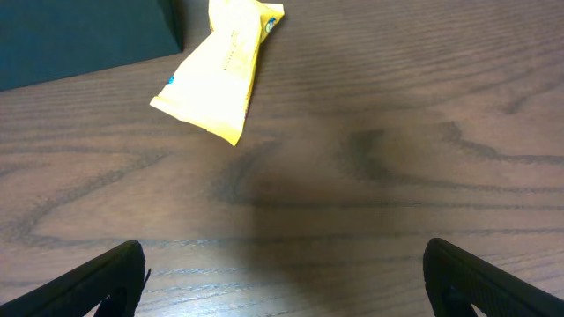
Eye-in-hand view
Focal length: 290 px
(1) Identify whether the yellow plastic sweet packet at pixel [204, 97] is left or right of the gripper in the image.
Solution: The yellow plastic sweet packet at pixel [204, 97]? left.
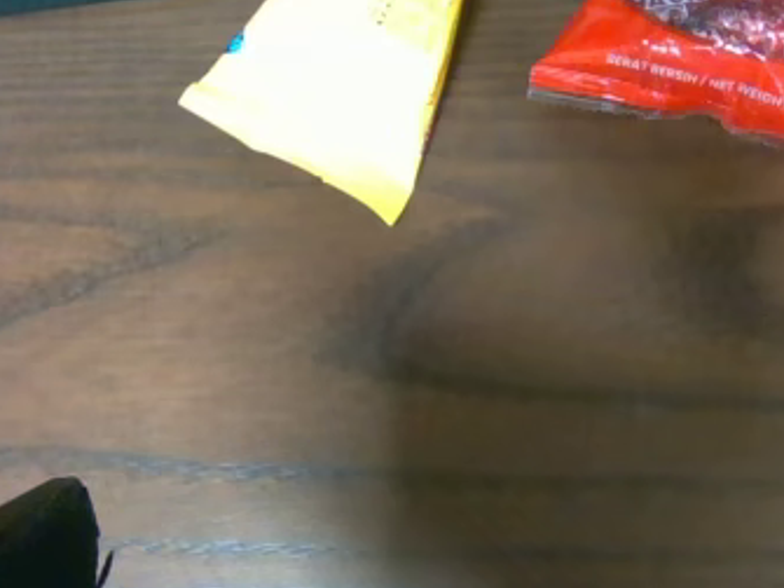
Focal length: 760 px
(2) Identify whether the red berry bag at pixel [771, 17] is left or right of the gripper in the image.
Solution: The red berry bag at pixel [771, 17]? right.
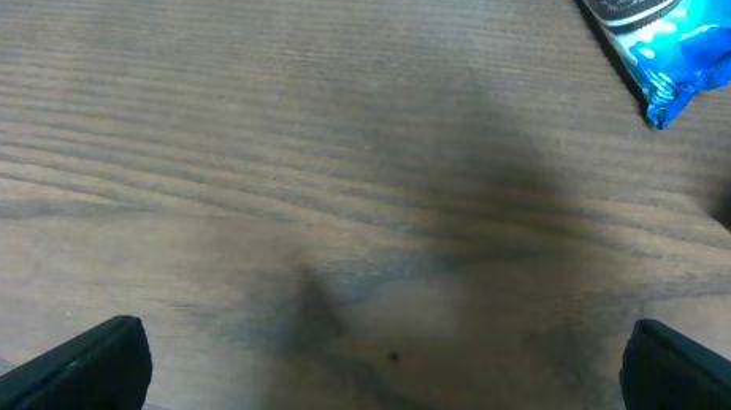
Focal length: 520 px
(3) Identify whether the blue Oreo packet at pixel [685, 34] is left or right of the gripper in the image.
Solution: The blue Oreo packet at pixel [685, 34]? right.
